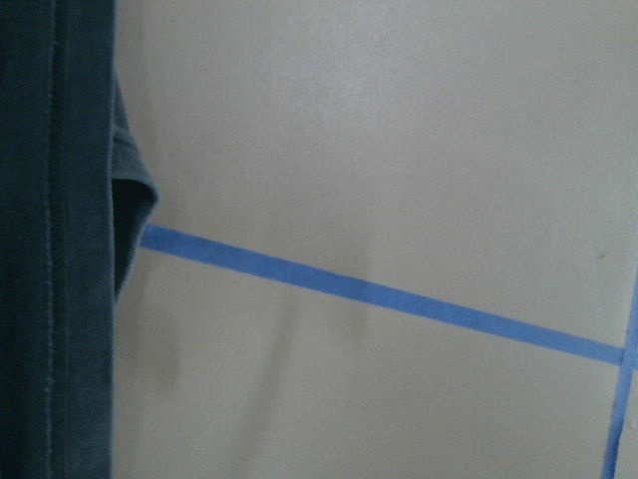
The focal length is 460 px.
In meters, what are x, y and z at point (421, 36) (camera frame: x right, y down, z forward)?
(0.050, -0.099, 0.227)

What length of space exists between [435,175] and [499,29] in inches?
3.53

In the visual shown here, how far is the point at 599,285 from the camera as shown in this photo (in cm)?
26.4

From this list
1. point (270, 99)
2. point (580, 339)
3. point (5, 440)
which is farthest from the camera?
point (580, 339)

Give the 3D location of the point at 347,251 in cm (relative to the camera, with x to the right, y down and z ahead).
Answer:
(1.2, 0.6, 21.1)

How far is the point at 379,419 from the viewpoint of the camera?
21.5 cm

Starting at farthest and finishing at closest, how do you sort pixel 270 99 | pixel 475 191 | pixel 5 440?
pixel 475 191 → pixel 270 99 → pixel 5 440

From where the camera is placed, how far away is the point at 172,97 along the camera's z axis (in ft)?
0.61

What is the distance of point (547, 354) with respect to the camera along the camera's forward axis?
250 mm

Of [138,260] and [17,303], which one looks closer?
[17,303]

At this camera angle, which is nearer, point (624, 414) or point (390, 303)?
point (390, 303)

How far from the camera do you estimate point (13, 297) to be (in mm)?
159

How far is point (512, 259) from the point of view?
0.24 metres

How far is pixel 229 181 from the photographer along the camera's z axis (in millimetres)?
194

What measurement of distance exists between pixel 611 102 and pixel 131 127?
26.4 centimetres

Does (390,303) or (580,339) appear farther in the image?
(580,339)

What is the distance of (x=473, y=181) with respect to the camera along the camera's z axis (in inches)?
9.29

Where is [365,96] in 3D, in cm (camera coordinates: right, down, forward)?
(2.1, -6.6, 21.6)

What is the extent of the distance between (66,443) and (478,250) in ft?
0.65

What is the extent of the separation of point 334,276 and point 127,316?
8.8 centimetres

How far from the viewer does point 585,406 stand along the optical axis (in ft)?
0.85

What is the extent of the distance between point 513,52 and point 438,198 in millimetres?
94

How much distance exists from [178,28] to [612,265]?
26.2cm
